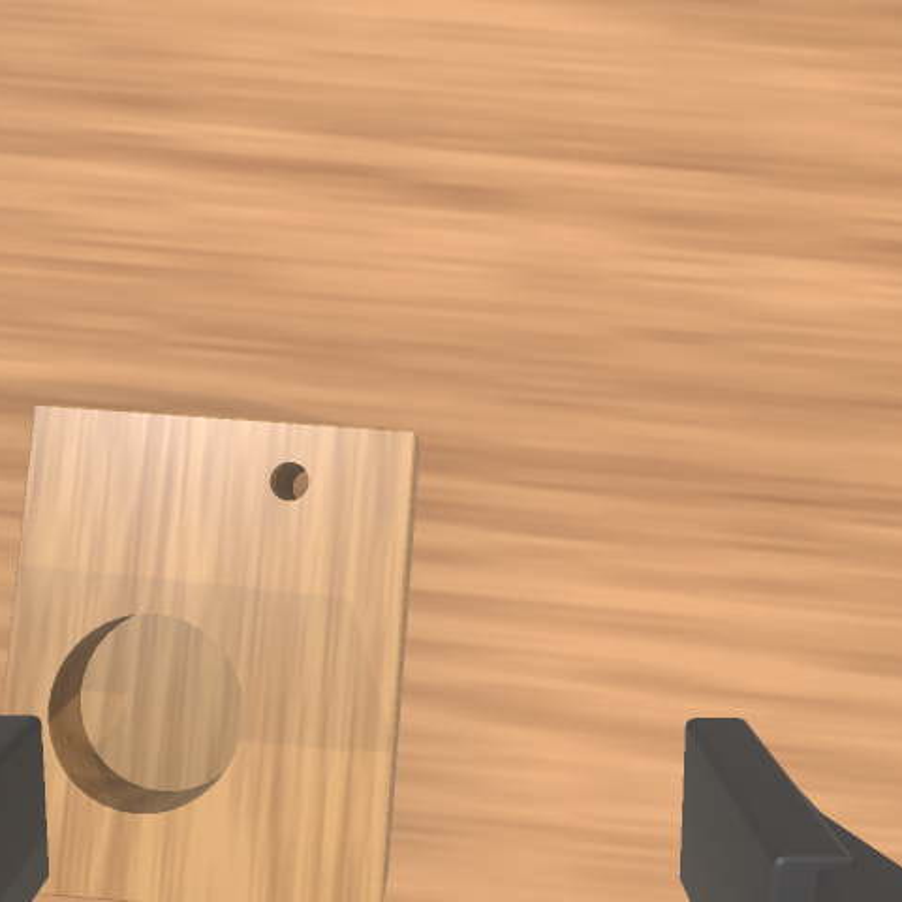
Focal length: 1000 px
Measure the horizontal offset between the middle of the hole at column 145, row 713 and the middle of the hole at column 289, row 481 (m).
0.051
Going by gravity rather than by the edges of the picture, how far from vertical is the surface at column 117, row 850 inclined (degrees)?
90
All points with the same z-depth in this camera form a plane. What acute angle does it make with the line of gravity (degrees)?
85
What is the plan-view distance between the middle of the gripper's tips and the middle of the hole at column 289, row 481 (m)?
0.053
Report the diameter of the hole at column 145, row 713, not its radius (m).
0.037
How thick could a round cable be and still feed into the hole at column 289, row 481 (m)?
0.008
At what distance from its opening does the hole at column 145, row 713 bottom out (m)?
0.017
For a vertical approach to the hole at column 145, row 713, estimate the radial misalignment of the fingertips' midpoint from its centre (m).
0.045
